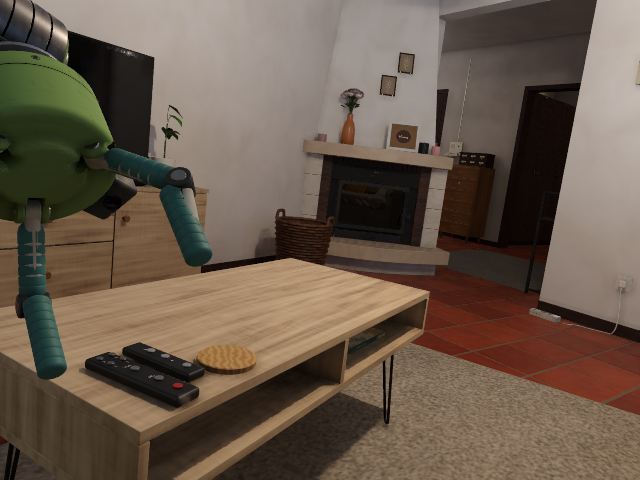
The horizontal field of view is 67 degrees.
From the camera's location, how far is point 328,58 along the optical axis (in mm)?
3840

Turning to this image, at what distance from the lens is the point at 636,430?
5.534 feet

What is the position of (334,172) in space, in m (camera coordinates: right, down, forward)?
(0.117, -0.543, 3.888)

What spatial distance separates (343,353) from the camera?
1.051 meters

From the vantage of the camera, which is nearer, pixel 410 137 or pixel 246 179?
pixel 246 179

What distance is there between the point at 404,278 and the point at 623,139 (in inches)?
67.18

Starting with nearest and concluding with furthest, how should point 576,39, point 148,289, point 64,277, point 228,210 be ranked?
point 148,289 < point 64,277 < point 228,210 < point 576,39

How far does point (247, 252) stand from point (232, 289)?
2192mm

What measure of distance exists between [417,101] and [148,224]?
260.8 centimetres

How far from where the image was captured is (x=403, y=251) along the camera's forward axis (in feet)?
12.259

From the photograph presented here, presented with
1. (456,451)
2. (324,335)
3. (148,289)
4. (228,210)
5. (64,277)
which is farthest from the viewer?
(228,210)

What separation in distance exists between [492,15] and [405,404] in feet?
16.289

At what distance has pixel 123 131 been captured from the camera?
2208 millimetres

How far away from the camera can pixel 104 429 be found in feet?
2.048

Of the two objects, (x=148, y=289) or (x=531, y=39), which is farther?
(x=531, y=39)

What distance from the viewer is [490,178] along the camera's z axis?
6388 mm

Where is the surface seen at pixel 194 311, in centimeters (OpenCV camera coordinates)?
(-27.3, 15.6, 105.4)

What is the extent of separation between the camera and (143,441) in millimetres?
596

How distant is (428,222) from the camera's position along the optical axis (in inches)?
156.20

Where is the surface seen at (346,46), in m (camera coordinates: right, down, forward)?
(0.213, -1.554, 3.884)

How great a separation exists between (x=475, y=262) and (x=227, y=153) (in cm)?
295.8

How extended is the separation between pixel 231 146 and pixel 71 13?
1.180m

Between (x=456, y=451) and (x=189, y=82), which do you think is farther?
(x=189, y=82)
